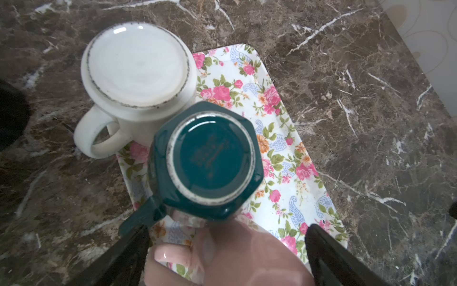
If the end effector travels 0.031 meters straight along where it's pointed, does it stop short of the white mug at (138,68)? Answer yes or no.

Yes.

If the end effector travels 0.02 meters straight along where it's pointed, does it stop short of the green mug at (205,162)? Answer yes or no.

No.

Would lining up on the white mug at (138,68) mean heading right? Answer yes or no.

No.

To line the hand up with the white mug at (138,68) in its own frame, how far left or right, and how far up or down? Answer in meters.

You'd move 0.063 meters to the left and 0.080 meters up.

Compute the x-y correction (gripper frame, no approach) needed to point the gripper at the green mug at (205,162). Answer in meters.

The sideways and vertical offset from the gripper's axis to the green mug at (205,162) is 0.010 meters to the left and 0.042 meters up.

